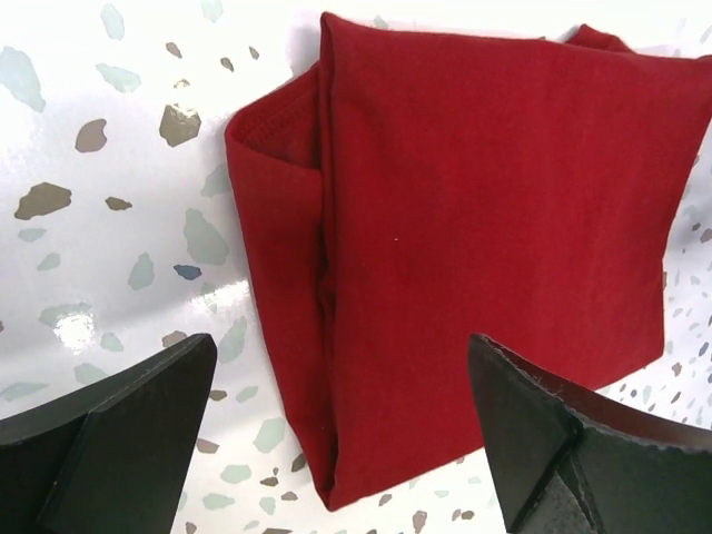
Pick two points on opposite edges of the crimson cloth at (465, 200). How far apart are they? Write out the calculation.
Actual size ≈ 21.0 cm
Opposite edges: (454, 458), (472, 37)
Size in the image = √((472 − 454)² + (458 − 37)²) = 421 px
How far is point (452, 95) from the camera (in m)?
0.18
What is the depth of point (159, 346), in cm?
18.9
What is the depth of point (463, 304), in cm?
21.3
